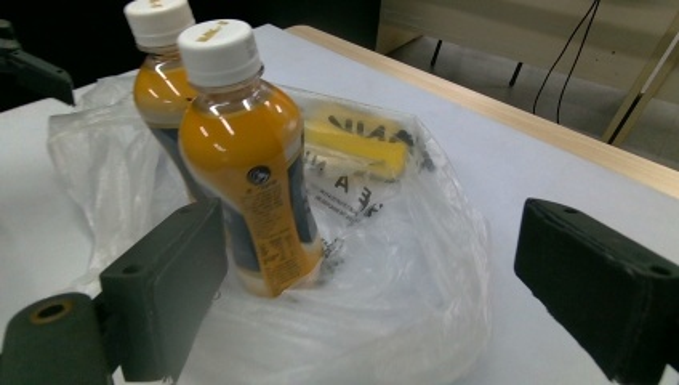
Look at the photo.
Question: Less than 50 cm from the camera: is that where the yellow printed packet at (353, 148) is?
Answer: Yes

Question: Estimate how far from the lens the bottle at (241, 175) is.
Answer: About 15.1 cm

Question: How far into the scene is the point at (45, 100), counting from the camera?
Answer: About 44.4 cm

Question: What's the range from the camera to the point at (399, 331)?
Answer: About 20.6 cm

